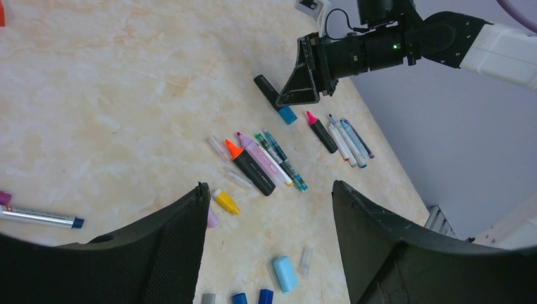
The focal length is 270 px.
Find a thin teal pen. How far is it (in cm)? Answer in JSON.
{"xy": [287, 167], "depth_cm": 44.7}
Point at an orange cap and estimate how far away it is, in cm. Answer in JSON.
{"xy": [235, 150], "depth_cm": 38.7}
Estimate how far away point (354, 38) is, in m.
0.40
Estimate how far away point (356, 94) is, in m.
0.76
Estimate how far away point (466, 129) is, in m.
0.69
